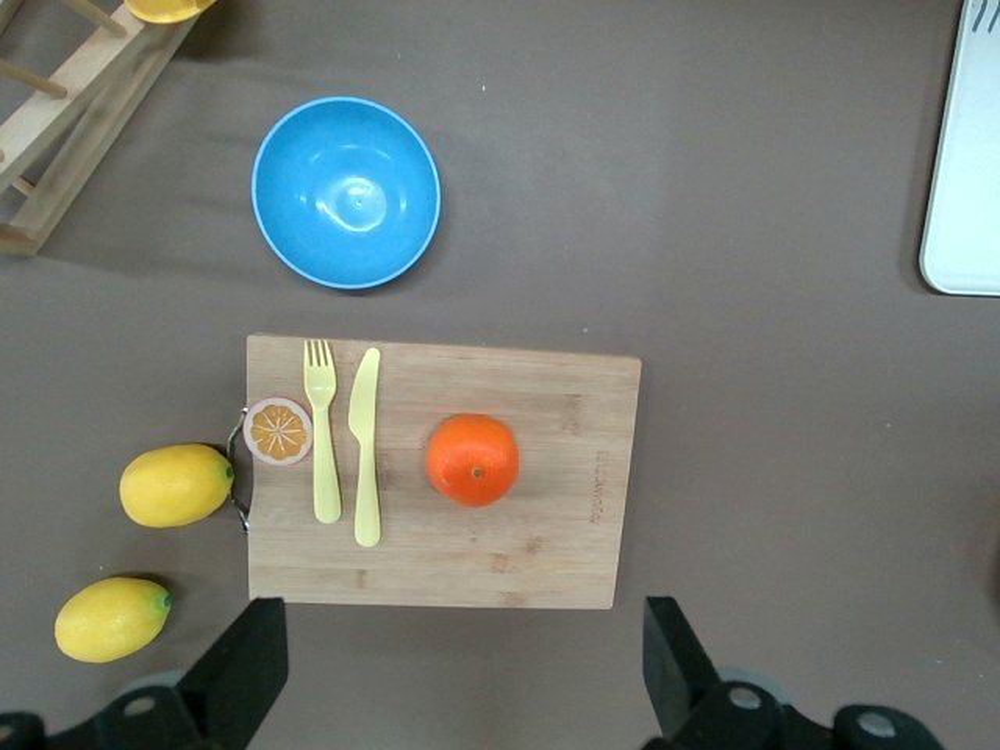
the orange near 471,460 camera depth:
47.0 centimeters
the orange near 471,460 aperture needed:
7.5 centimeters
